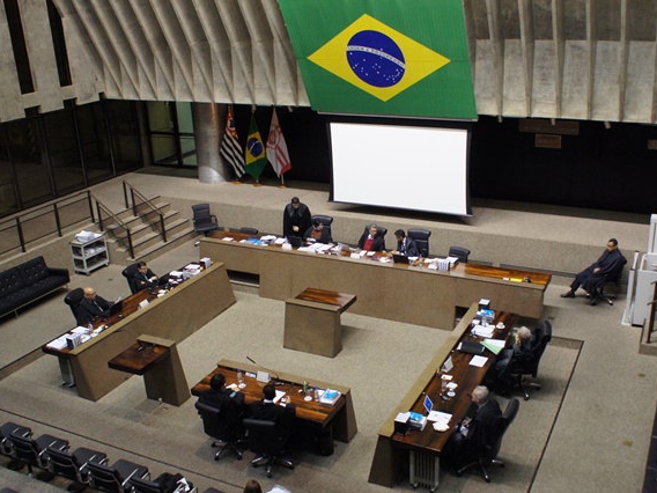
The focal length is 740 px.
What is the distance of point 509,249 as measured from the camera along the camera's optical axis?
14.0m

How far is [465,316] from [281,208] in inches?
240

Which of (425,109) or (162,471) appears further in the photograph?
(425,109)

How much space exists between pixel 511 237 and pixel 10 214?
10556 millimetres

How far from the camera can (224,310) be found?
13168 mm

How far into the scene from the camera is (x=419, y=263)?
41.3 ft

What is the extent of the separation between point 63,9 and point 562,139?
35.1 ft

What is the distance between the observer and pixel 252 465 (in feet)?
29.1

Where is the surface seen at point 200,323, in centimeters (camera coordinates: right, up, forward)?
(-219, -132, 1258)

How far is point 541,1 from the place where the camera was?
11.5m

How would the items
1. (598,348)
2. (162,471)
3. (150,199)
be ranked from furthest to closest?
(150,199), (598,348), (162,471)

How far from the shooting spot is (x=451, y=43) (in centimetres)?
1232

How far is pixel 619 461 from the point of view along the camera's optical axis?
8.71 m

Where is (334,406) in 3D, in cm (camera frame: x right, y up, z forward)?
(8, -193, 887)

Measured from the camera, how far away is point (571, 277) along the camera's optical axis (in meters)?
13.5

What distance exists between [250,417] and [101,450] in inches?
78.0

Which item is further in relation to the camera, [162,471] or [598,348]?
[598,348]

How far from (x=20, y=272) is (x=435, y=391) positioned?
8.44m

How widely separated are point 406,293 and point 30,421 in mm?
6105

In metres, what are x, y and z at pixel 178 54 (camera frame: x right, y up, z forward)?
(-3.11, 3.98, 15.28)

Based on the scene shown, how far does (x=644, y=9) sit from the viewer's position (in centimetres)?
1105

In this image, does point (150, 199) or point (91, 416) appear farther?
point (150, 199)

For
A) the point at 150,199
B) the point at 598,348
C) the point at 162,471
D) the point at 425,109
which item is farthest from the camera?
the point at 150,199
